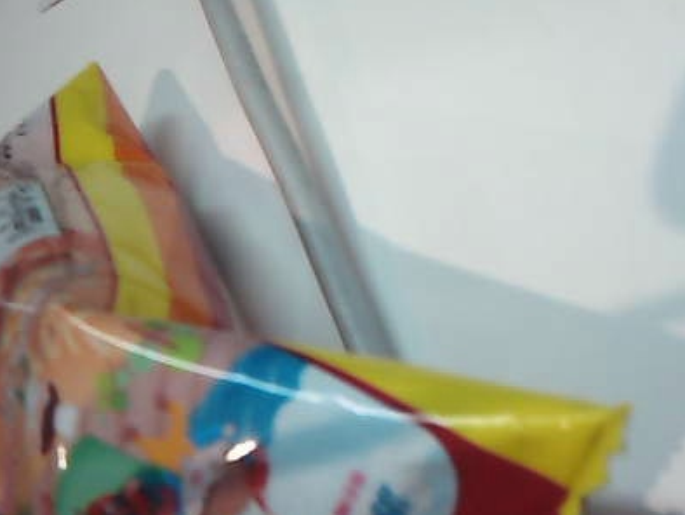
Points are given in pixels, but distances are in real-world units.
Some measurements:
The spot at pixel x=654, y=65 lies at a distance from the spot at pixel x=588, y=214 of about 1.0 in.
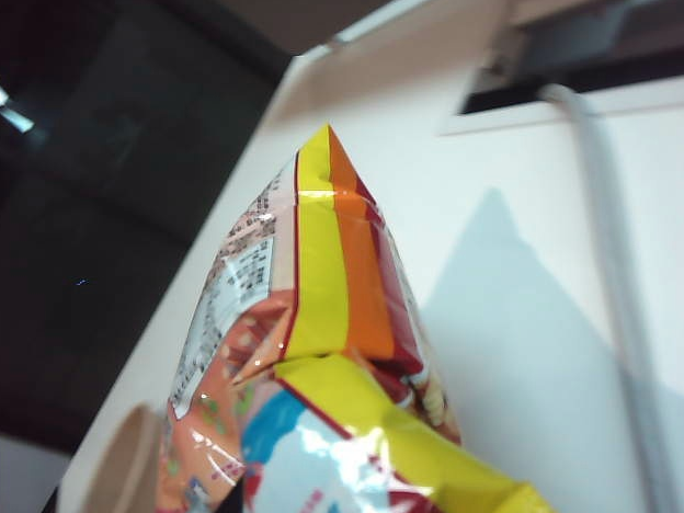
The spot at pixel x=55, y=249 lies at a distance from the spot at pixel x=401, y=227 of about 98.8 in.
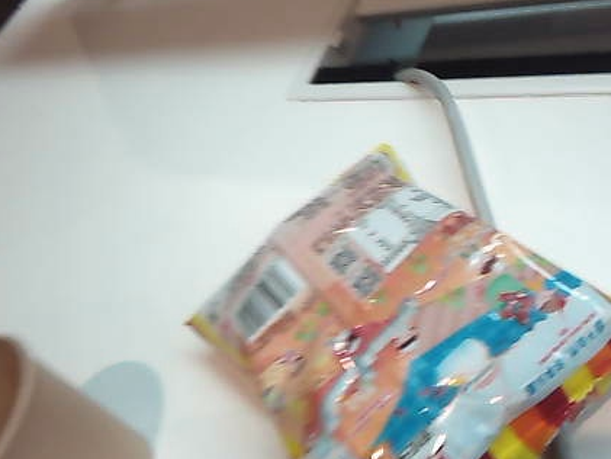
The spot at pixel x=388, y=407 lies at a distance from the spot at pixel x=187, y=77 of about 15.4 in.
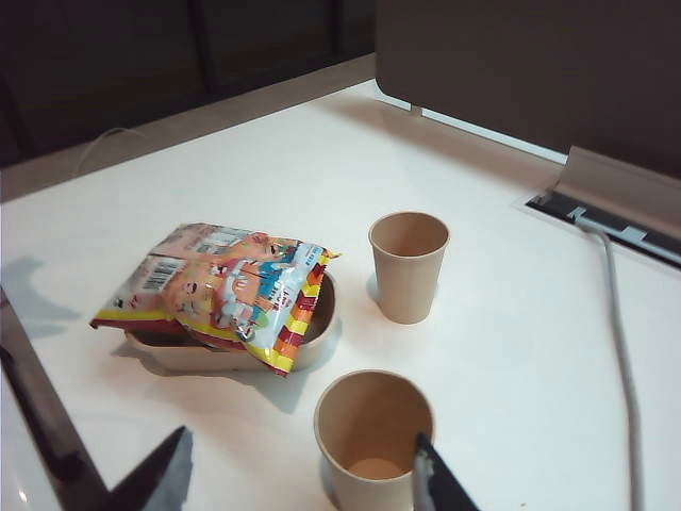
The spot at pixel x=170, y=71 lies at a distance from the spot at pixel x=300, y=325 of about 119.0 in.
